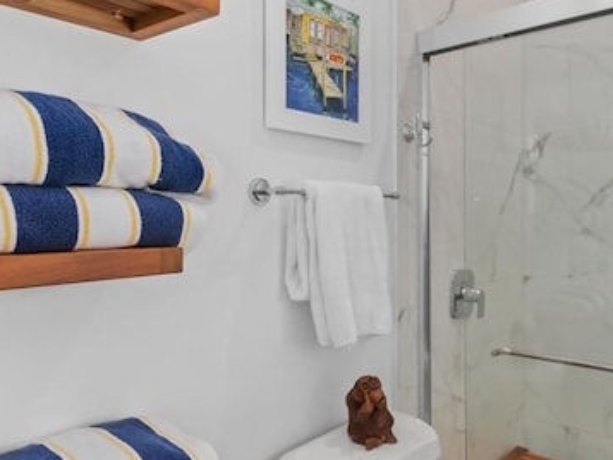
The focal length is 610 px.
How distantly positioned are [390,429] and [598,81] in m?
0.88

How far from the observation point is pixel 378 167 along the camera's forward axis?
148 cm

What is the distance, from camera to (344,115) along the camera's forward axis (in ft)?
4.44

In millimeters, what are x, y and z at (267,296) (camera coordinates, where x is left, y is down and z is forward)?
(78, 129, 1195)

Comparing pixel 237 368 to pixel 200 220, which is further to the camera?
pixel 237 368

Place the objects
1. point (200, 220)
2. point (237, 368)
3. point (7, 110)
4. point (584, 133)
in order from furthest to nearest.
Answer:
point (584, 133) > point (237, 368) > point (200, 220) > point (7, 110)

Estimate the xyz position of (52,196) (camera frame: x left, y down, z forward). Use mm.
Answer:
(289, -38, 680)

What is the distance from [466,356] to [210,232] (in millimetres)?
839

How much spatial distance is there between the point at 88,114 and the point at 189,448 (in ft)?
1.57

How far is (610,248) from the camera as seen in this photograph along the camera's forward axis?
139 centimetres

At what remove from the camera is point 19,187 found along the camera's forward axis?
66 cm

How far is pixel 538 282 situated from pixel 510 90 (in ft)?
1.53

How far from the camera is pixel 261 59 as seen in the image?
117 cm

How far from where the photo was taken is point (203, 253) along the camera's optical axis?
1.07m

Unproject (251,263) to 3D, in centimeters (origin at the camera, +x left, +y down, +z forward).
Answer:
(11, 6, 116)

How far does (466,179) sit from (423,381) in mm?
527

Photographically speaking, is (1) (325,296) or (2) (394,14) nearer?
(1) (325,296)

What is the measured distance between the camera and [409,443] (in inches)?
48.8

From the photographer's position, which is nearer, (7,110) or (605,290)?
(7,110)

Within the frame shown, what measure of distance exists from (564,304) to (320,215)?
679 mm

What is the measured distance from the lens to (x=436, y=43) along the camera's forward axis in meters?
1.51

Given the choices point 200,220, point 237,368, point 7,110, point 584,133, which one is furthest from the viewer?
point 584,133

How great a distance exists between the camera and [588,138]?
1384 millimetres
